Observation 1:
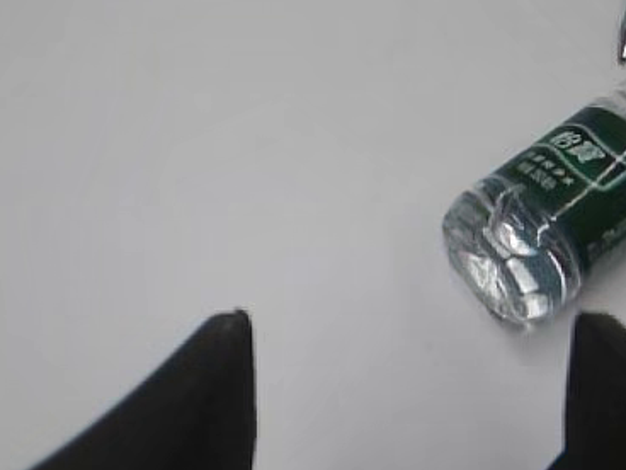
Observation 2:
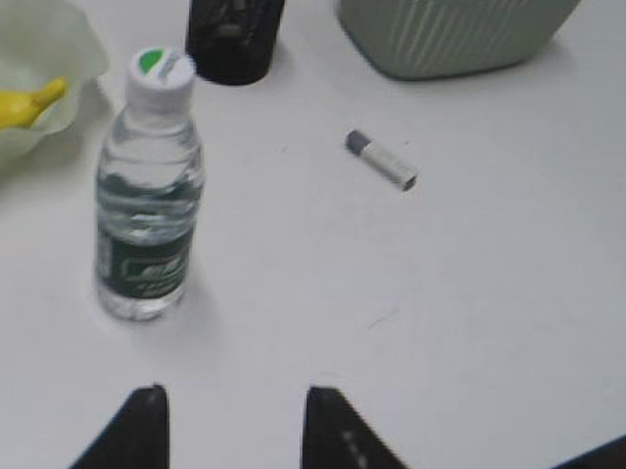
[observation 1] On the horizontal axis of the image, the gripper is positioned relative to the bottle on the left.
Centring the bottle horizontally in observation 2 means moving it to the right.
